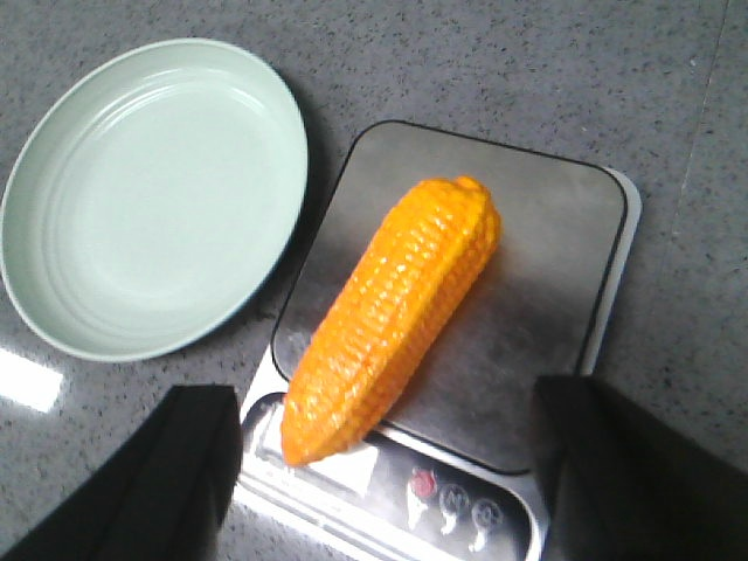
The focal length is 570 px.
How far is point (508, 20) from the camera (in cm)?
34.3
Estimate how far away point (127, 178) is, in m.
0.368
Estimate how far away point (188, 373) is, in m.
0.321
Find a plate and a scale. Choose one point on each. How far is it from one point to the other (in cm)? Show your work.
Plate: pixel (154, 195), depth ~ 35.8 cm
Scale: pixel (437, 485), depth ~ 25.2 cm
Offset in the image plane ~ 21.4 cm
Depth offset = 35.8 - 25.2 = 10.6 cm
Straight-line distance = sqrt(offset in the image plane**2 + depth offset**2) = sqrt(21.4**2 + 10.6**2) = 23.9 cm
